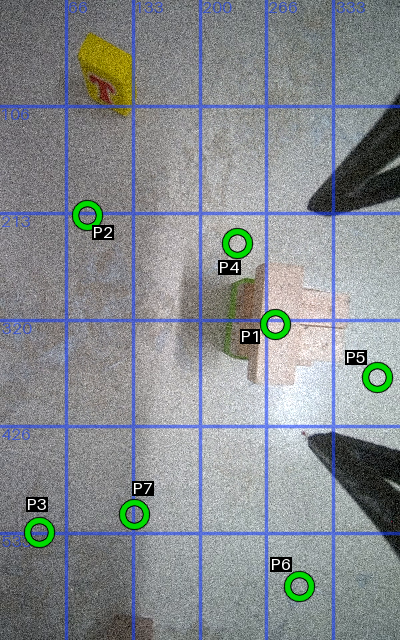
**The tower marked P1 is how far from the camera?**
Around 139 millimeters

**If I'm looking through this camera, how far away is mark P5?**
Around 217 millimeters

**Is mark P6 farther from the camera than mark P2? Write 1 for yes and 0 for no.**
1

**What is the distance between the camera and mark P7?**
Around 187 millimeters

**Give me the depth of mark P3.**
Around 176 millimeters

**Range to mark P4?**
Around 194 millimeters

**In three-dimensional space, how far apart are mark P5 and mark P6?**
Around 208 millimeters

